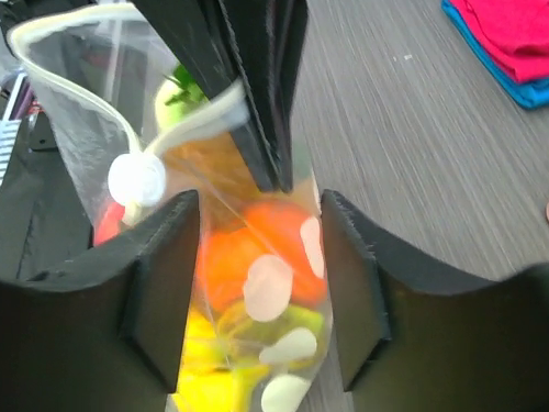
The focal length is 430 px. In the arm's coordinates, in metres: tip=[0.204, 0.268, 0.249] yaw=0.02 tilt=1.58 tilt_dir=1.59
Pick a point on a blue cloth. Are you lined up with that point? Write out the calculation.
Blue cloth: pixel (545, 91)
Spot straight below the gripper: (260, 237)
Offset right in the image ≈ 0.304 m
Offset up in the image ≈ 0.269 m
Image right, in the arm's axes = (cos(yaw), sin(yaw)) = (cos(0.02), sin(0.02)) = (1.000, 0.020)
Image up, in the arm's axes = (-sin(yaw), cos(yaw)) = (-0.020, 1.000)
Move = offset right × image right + offset up × image up = 0.304 × (1.000, 0.020) + 0.269 × (-0.020, 1.000) = (0.299, 0.275) m
Target = tip + move = (0.204, 0.268) + (0.299, 0.275) = (0.503, 0.543) m
Length of the move = √(0.299² + 0.275²) = 0.406 m
Lined up (within 0.02 m)? 0.406 ≥ 0.02, so no
